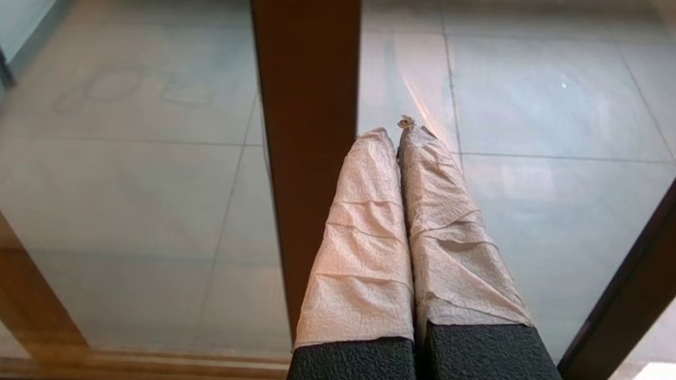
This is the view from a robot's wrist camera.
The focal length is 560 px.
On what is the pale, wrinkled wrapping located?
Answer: The pale, wrinkled wrapping is on the two fingers of the gripper.
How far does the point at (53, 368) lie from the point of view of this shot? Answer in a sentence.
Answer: The depth of the point at (53, 368) is 110.4 centimeters.
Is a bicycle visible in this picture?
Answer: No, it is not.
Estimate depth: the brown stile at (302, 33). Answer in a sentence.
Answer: From the look of it, the brown stile at (302, 33) is 39.9 centimeters from the camera.
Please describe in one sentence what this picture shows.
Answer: The picture shows a two-fingered gripper with pale wrapped tips in front of brown-framed glass panels, with a grey tiled floor in view.
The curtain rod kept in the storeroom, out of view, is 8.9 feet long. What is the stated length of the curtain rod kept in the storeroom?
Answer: The stated length of the curtain rod is 8.9 feet.
